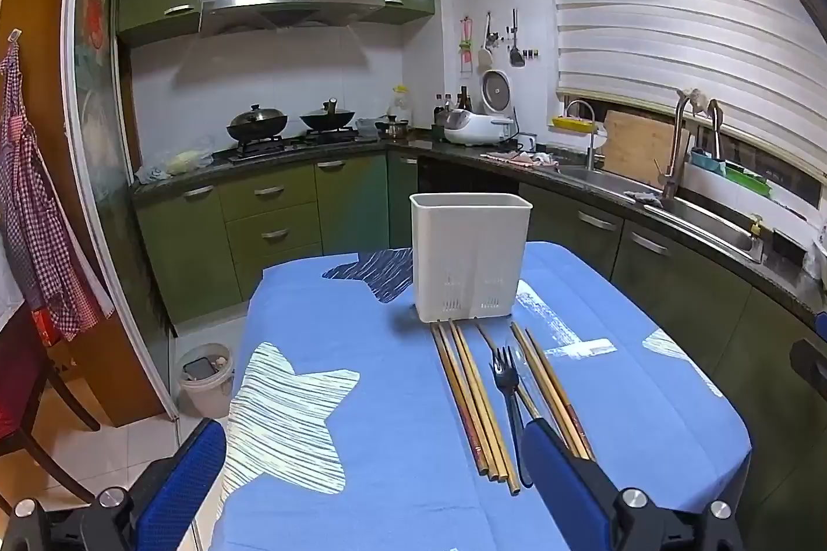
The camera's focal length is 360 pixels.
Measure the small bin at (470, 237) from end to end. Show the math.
Real size ≈ 16.5 cm
Endpoints: (470, 192), (475, 317)
Size in pixels = √((475 - 470)² + (317 - 192)²) = 125 px
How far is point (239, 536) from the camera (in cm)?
23.5
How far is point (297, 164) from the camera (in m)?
1.547
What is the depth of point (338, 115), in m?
1.640
